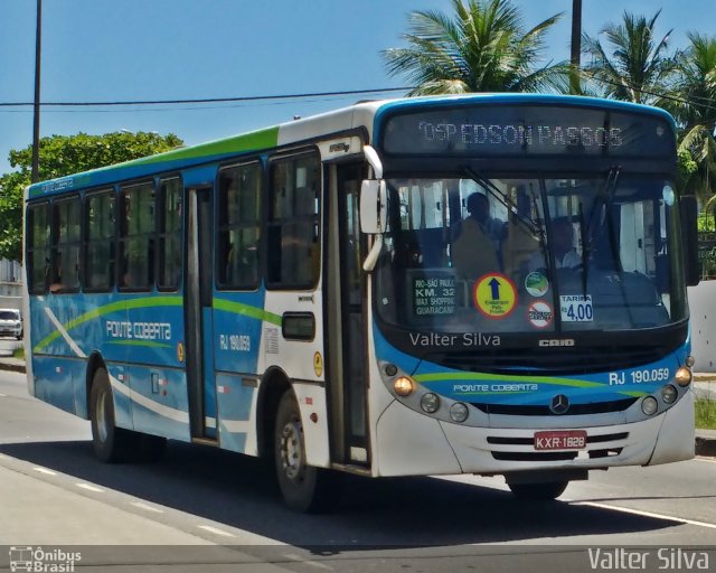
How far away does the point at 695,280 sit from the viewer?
11320mm

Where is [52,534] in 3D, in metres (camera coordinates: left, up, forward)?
(2.11, -1.71, 10.83)

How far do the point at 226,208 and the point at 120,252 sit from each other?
10.1 ft

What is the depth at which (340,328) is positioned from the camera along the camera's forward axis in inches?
442

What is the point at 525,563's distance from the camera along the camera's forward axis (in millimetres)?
9477

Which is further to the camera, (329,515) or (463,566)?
(329,515)

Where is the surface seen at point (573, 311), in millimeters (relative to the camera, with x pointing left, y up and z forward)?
(-1478, -173, 10750)

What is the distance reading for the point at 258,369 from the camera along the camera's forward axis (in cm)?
1248

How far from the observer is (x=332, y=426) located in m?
11.2

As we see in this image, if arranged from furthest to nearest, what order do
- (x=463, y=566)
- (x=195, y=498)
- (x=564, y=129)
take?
(x=195, y=498)
(x=564, y=129)
(x=463, y=566)

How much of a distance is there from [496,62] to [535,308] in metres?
20.2

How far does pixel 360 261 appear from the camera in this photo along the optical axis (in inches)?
431

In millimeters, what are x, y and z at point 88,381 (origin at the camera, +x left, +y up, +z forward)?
(2919, -1026, 17000)

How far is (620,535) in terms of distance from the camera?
414 inches

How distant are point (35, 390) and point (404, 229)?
9.53 metres

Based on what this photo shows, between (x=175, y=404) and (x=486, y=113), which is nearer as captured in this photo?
(x=486, y=113)

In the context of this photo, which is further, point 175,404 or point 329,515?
point 175,404

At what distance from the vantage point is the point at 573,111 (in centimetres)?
1120

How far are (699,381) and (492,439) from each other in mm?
20579

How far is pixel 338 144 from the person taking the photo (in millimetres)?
11258

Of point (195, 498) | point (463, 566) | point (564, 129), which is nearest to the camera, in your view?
point (463, 566)

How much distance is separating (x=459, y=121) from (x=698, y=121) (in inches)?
1357

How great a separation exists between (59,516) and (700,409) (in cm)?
977
